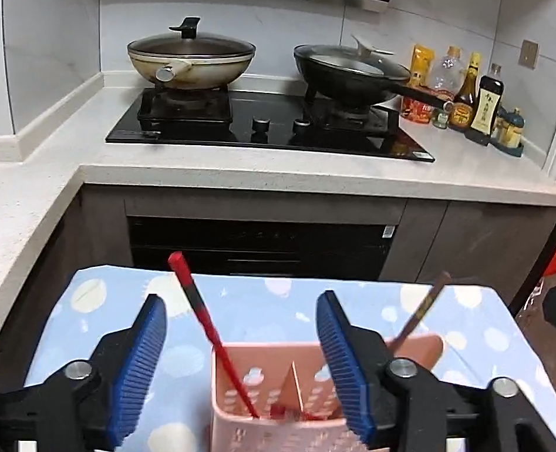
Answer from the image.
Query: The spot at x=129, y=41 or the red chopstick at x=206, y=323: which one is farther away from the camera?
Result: spot at x=129, y=41
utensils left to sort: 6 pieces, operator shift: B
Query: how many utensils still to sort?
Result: 6 pieces
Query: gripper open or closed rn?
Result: Open, fingers apart
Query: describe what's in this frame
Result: A gripper's fingers reach toward a pink container with sticks in it on a polka-dot surface, with a kitchen counter, stove, pans and bottles behind.
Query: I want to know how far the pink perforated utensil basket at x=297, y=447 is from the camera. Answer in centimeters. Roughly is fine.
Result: 23
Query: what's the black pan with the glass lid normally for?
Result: It's used for cooking food on a stove.
